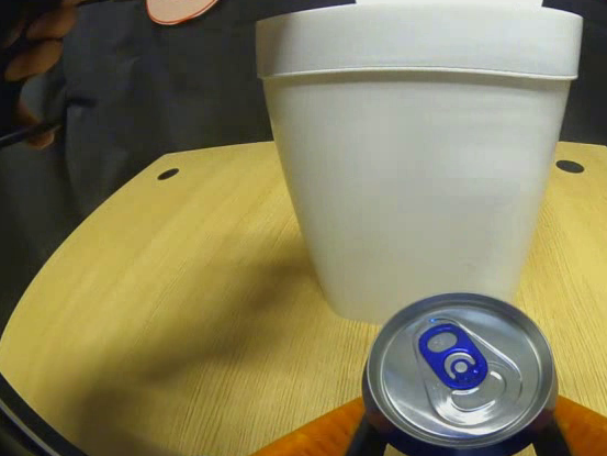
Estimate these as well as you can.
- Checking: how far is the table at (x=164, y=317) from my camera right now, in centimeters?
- 42.7 centimeters
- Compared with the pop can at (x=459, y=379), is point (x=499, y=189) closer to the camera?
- no
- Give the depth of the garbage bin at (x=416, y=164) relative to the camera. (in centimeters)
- 21.5 centimeters
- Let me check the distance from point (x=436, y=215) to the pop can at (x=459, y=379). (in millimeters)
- 166 millimeters
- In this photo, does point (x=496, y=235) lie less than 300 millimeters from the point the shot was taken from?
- yes
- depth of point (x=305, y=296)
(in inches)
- 15.8 inches
